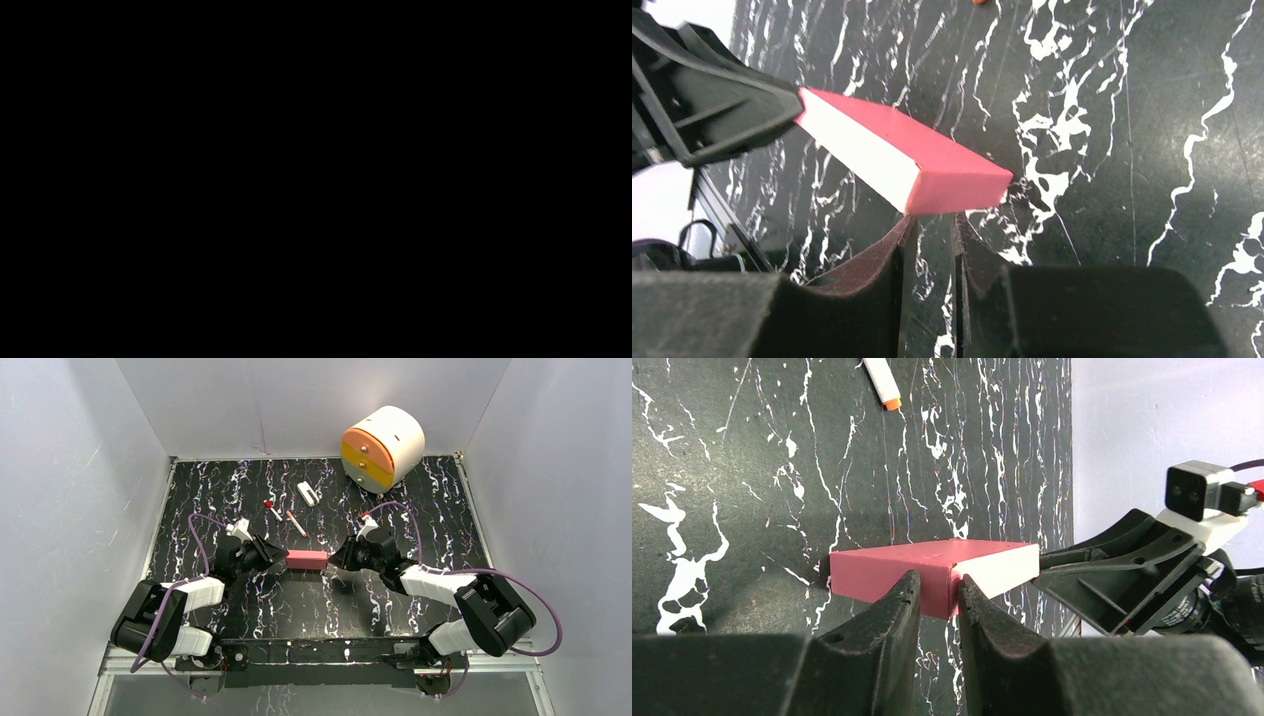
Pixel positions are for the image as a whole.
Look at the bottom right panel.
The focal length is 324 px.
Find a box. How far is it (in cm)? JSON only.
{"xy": [930, 571], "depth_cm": 14.3}
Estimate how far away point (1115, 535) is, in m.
0.280
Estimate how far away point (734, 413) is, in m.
0.140
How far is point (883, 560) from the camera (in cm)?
15.9
